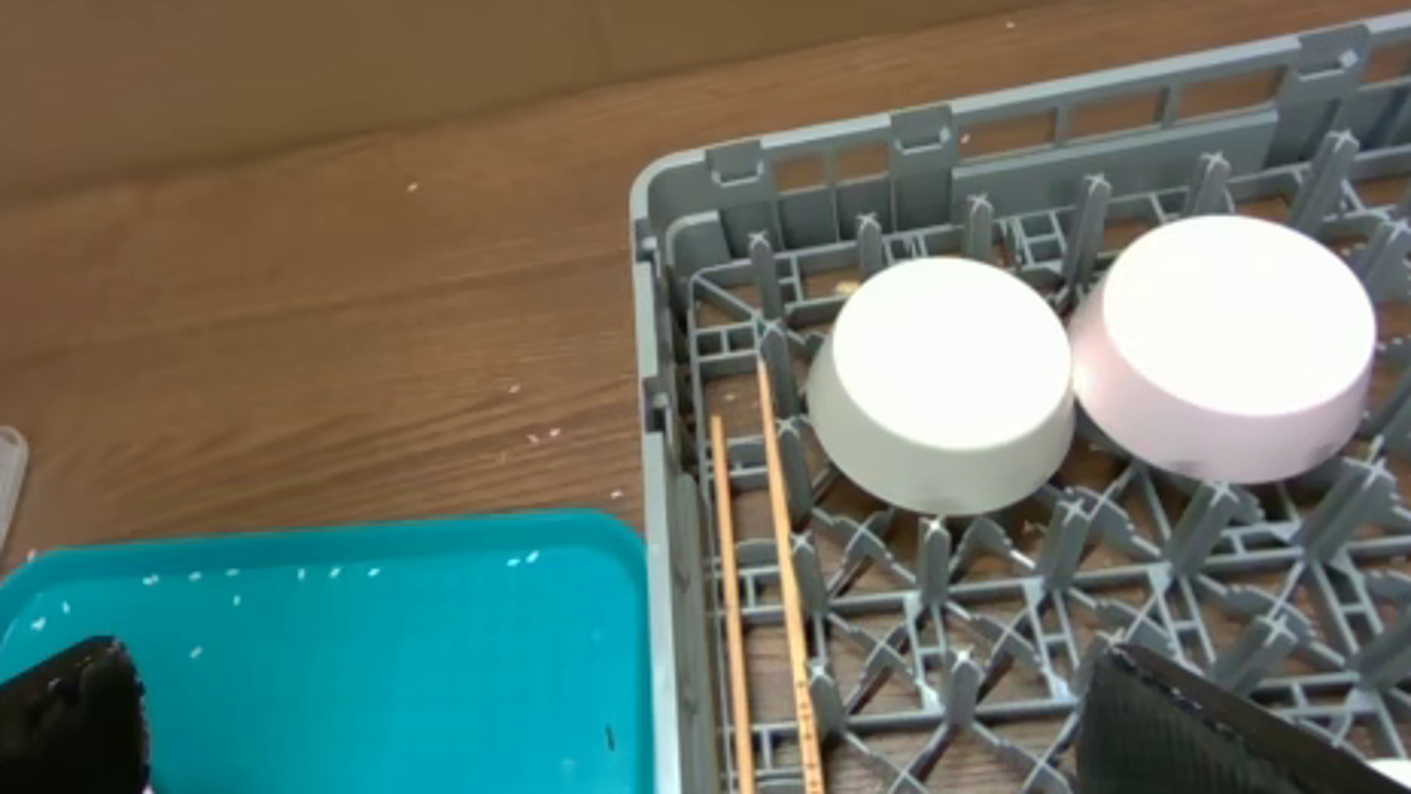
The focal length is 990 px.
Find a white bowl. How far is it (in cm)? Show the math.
Location: (938, 384)
Opposite edges: (810, 386), (1068, 386)
Size in the image = 1068 - 810 = 258 px
True size: about 10.6 cm
Distance = focal length * true size / size in the image = 990 * 10.6 / 258 = 40.7 cm
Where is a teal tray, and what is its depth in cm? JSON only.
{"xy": [396, 667], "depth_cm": 50.4}
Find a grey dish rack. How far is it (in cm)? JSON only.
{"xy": [1369, 585], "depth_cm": 39.8}
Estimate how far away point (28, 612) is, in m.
0.582
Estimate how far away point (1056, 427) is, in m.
0.407
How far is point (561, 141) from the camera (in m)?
0.701
